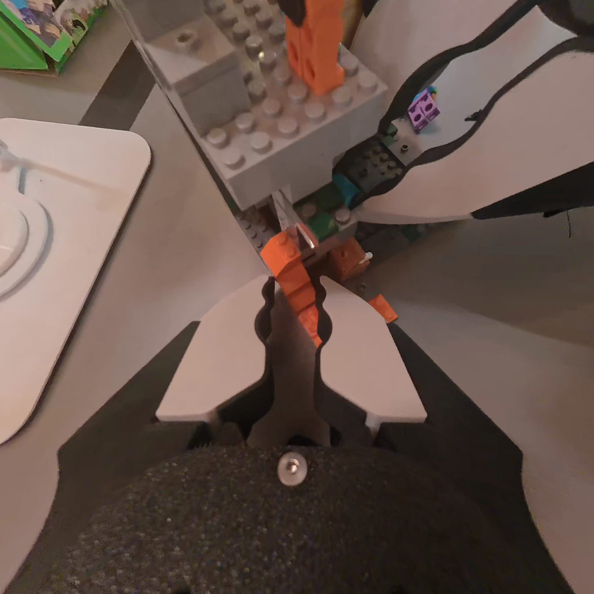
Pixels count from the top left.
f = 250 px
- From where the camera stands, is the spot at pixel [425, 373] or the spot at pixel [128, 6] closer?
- The spot at pixel [128, 6].
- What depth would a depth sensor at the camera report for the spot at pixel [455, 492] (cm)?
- Around 4.7 cm.
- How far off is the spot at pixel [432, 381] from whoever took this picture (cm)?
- Around 7.2 cm.
